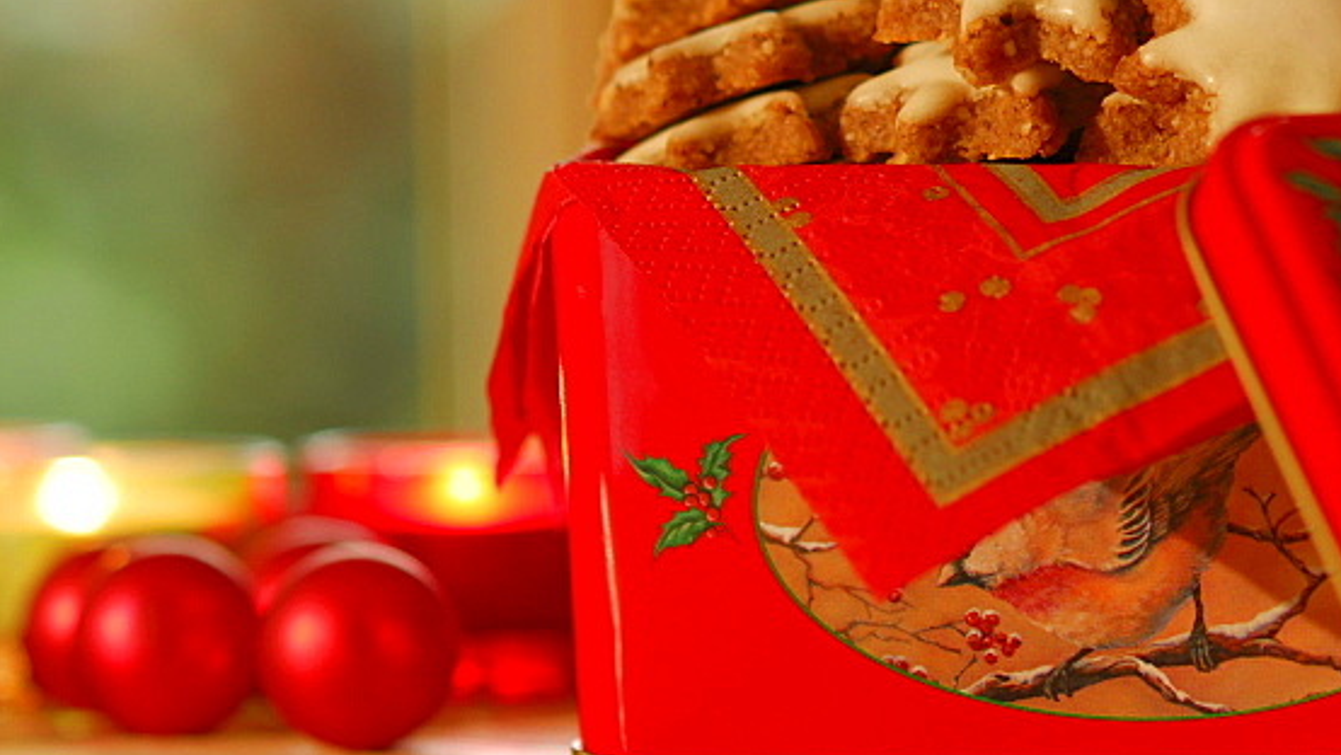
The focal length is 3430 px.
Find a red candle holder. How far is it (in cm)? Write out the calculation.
Position in the image: (463, 543)
Endpoints: (359, 431), (570, 659)
Span in pixels = √((570 - 359)² + (659 - 431)²) = 311 px
Actual span ≈ 5.7 cm
Depth = focal length · actual span / span in pixels = 3430 · 5.7 / 311 = 62.9 cm
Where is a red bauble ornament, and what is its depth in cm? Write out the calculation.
Position in the image: (168, 637)
Endpoints: (146, 732), (192, 538)
Span in pixels = √((192 - 146)² + (732 - 538)²) = 199 px
Actual span ≈ 3.4 cm
Depth = focal length · actual span / span in pixels = 3430 · 3.4 / 199 = 58.6 cm
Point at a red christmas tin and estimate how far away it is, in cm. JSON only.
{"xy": [921, 482], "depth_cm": 48.1}
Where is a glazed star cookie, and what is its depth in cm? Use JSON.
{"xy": [1252, 54], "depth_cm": 48.9}
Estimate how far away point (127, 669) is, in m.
0.581
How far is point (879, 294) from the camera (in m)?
0.487
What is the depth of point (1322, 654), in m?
0.488
